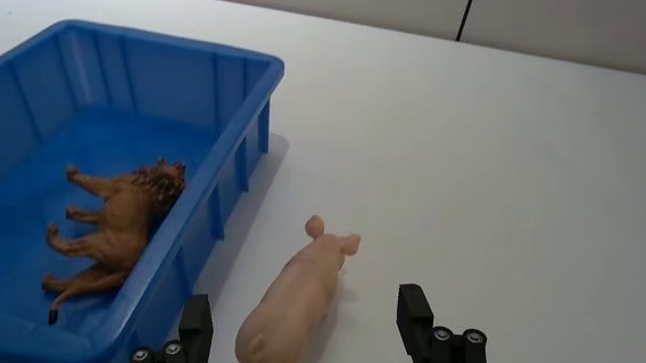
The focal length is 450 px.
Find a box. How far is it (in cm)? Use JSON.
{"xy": [164, 42], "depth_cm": 32.8}
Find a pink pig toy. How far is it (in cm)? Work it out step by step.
Pixel: (295, 296)
Opposite edges: (266, 291), (323, 320)
Size in pixels = sqrt((323 - 266)**2 + (320 - 291)**2) = 64 px
Actual size ~ 3.0 cm
Distance = focal length * actual size / size in pixels = 450 * 3.0 / 64 = 21.1 cm
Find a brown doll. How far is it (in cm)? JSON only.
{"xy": [110, 229], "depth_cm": 25.0}
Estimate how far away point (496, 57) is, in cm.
51.8
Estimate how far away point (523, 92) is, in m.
0.46
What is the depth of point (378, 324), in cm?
24.9
